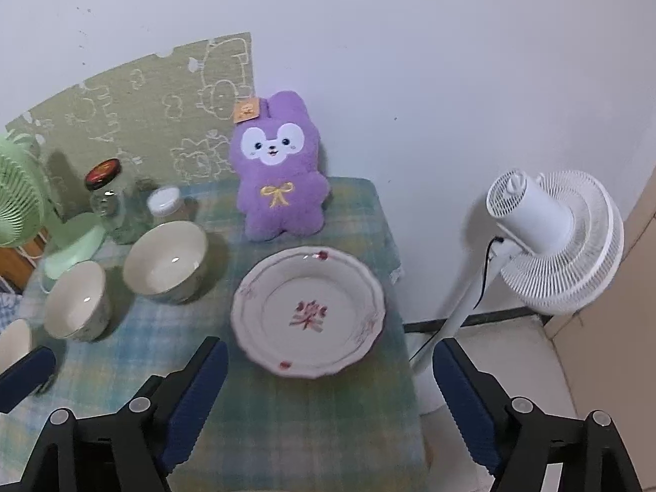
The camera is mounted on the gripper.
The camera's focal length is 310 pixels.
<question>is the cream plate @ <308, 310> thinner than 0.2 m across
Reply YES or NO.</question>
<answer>YES.</answer>
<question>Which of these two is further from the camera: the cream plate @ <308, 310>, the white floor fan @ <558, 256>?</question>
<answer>The white floor fan.</answer>
